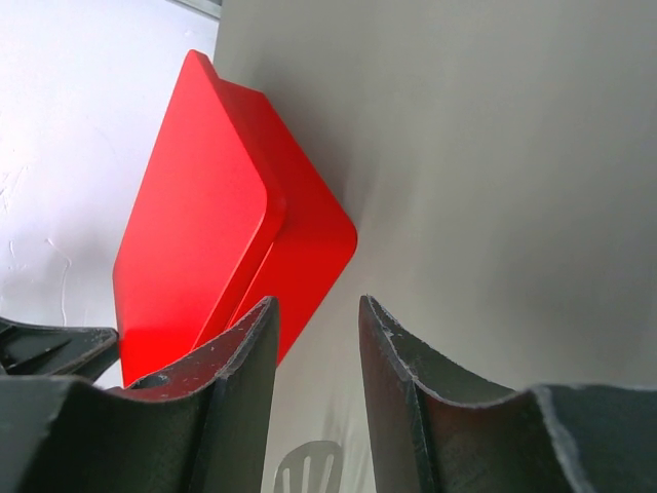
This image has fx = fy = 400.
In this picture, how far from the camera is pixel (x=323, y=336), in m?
0.245
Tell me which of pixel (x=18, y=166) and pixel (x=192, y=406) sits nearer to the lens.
pixel (x=192, y=406)
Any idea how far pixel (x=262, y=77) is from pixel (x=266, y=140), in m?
0.112
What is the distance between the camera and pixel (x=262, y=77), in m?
0.345
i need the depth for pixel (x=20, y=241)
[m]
0.435
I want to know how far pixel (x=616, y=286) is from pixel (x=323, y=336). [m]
0.157
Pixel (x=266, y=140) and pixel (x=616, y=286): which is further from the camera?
pixel (x=266, y=140)
